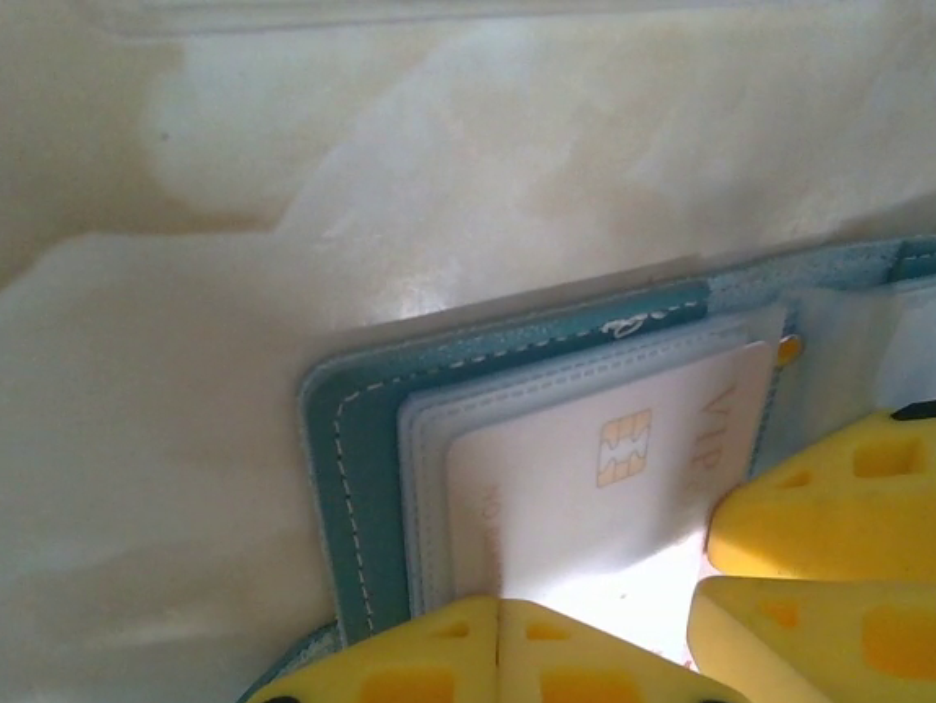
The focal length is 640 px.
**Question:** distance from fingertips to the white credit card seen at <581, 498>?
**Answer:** 0.9 inches in a straight line.

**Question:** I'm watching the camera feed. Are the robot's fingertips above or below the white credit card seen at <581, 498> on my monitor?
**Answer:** The robot's fingertips appear below the white credit card seen at <581, 498> in the picture.

